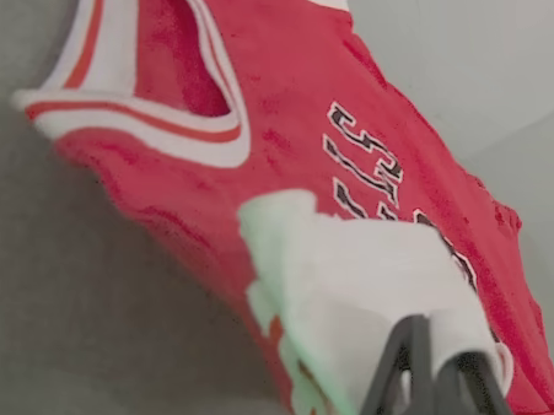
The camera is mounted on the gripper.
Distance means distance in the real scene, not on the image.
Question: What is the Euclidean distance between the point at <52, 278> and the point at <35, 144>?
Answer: ~0.037 meters

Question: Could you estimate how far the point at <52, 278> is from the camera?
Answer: ~0.173 meters

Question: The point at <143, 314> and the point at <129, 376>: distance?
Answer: ~0.017 meters

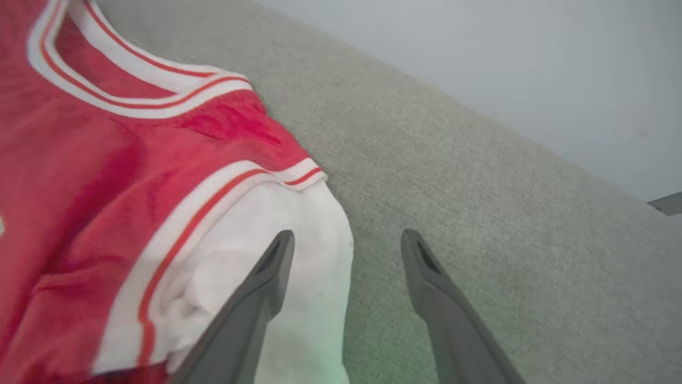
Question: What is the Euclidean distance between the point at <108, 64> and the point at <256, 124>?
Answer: ~0.152 meters

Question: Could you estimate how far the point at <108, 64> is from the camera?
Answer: ~0.218 meters

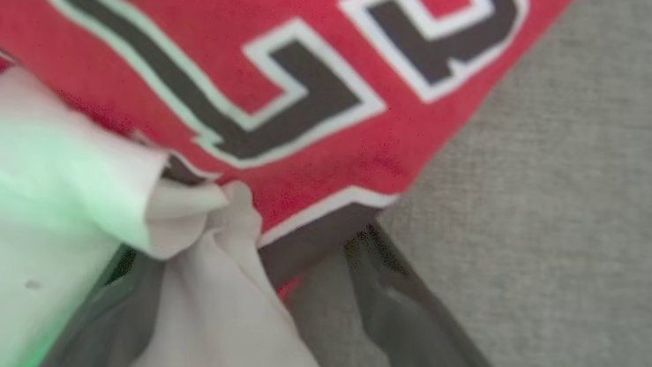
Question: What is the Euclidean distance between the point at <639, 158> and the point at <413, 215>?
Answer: ~0.072 meters

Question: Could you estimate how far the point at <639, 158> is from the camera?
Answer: ~0.147 meters

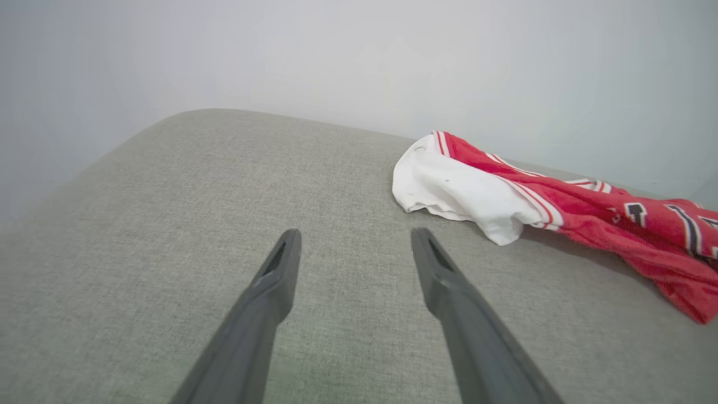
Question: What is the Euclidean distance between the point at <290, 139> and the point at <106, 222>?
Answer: ~0.190 meters

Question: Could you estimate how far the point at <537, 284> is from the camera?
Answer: ~0.206 meters

